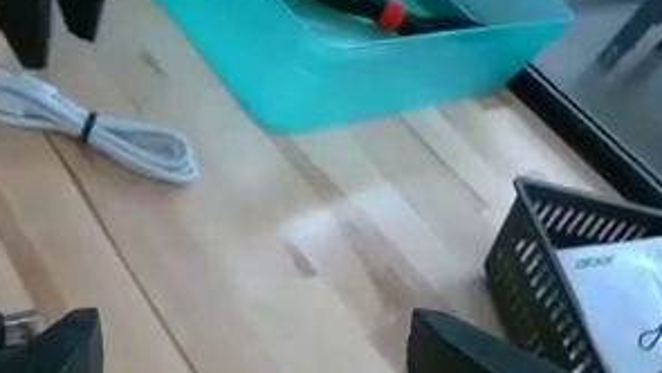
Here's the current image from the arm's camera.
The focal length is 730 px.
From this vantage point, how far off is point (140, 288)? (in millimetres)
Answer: The depth is 291 mm.
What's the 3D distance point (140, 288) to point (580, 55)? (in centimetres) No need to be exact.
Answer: It's about 300 cm.
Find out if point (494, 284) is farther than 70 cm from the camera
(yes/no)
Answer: No
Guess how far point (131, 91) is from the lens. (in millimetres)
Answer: It's roughly 376 mm from the lens.
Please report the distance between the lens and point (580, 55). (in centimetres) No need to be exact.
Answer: About 307 cm.
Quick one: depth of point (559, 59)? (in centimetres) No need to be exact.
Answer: It's 297 cm away.
